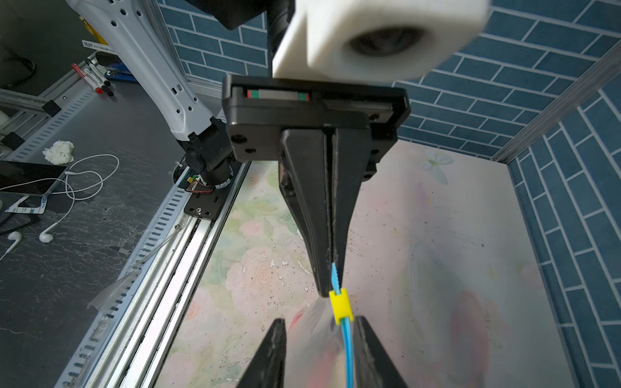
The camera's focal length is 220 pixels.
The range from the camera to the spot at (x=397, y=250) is 18.9 inches.
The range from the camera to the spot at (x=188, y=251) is 17.2 inches.
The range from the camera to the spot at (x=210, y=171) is 17.6 inches.
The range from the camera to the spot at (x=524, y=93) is 20.9 inches.
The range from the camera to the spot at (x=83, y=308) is 14.6 inches.
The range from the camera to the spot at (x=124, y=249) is 16.6 inches.
